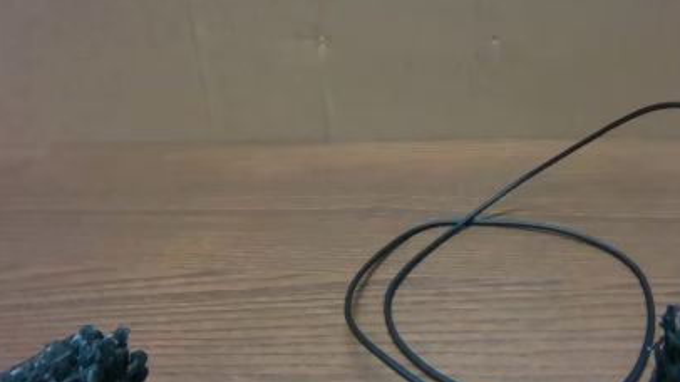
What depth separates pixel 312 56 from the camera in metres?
0.61

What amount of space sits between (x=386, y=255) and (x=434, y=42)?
257mm

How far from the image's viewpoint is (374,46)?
1.944 ft

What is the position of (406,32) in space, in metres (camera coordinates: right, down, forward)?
(0.072, -0.172, 0.577)

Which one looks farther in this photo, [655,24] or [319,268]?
[655,24]

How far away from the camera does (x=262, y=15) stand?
0.61 metres

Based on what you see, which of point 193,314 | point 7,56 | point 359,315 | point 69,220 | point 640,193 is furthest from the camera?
point 7,56

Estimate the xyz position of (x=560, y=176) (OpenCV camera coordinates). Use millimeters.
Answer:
(217, -14, 515)

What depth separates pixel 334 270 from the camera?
0.44 m

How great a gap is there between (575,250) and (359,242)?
176 millimetres

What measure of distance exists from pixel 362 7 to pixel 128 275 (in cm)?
34.8

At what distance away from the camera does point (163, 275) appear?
0.47m

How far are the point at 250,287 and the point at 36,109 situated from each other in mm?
483

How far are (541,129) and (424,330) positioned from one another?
0.33 meters

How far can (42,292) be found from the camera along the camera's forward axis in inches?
18.64

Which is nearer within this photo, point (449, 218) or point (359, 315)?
point (359, 315)

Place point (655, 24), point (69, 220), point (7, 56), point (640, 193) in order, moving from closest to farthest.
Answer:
point (640, 193)
point (655, 24)
point (69, 220)
point (7, 56)

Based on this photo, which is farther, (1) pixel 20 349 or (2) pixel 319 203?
(2) pixel 319 203

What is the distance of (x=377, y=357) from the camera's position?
34.6cm

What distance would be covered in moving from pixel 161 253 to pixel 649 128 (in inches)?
20.14

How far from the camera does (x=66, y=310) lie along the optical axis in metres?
0.45

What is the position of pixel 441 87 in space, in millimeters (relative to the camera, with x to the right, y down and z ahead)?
(114, -115, 596)

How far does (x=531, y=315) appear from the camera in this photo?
0.36 metres
